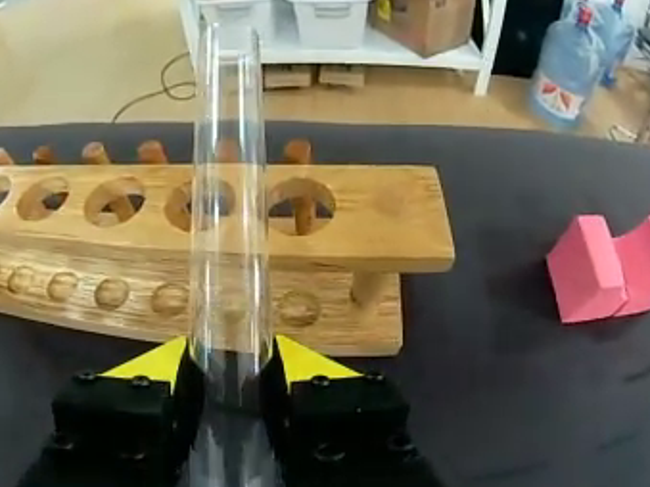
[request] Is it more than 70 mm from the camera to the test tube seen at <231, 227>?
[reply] Yes
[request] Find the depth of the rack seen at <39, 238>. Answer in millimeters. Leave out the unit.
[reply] 109
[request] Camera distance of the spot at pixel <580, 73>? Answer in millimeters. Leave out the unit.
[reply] 1188
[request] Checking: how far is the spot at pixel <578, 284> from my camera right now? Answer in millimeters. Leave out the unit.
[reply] 176
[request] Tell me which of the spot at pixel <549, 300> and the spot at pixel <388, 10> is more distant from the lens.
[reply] spot at pixel <388, 10>
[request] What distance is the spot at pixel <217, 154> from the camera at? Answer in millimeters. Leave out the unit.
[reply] 107
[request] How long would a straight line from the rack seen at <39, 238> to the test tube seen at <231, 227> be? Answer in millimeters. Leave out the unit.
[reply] 69
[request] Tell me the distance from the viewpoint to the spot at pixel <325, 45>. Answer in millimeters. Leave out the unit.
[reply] 1350
